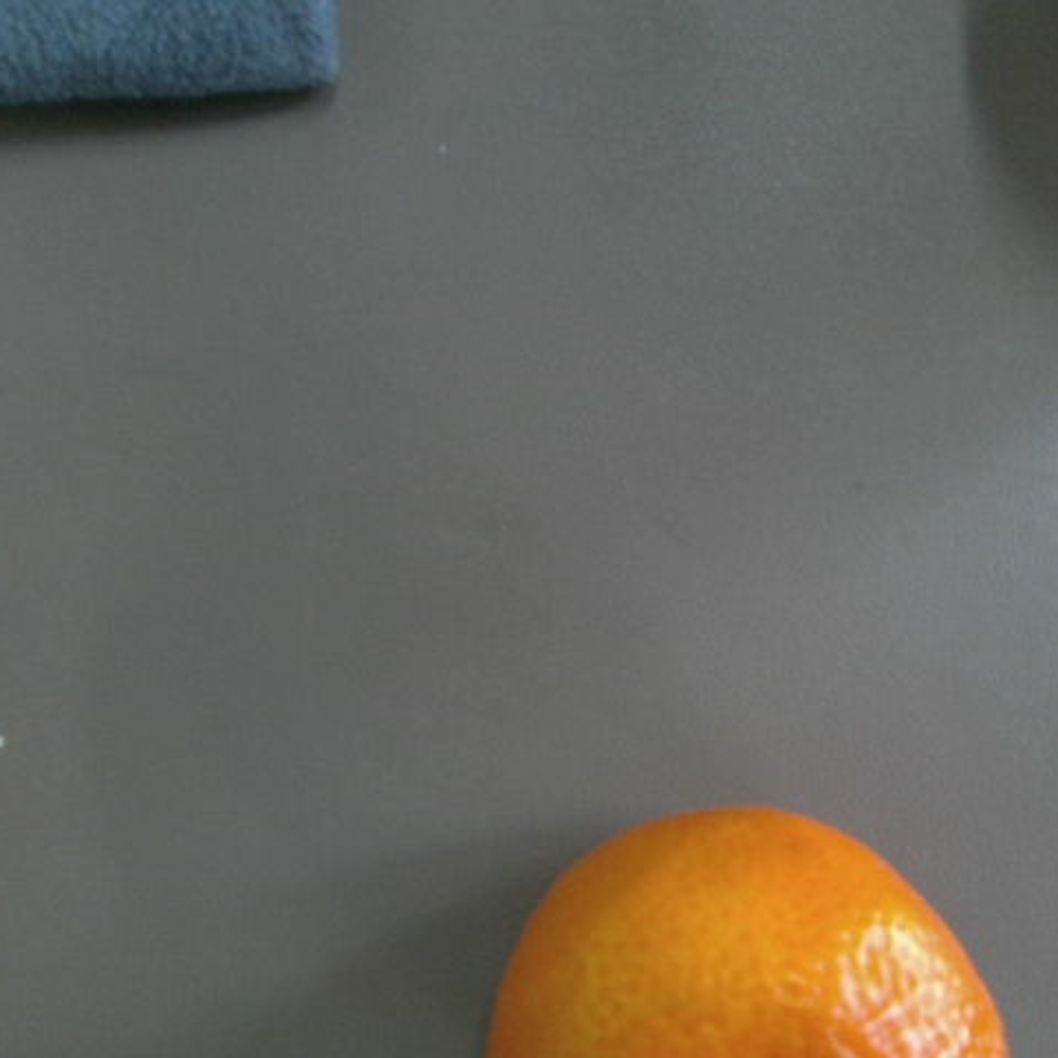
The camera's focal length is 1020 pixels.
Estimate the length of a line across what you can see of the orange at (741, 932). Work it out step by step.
Physical size ≈ 5.8 cm
Endpoints: (523, 932), (951, 932)
Size in the image = 951 − 523 = 428 px
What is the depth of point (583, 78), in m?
0.19
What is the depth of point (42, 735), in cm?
17.9
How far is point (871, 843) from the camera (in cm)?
17.8
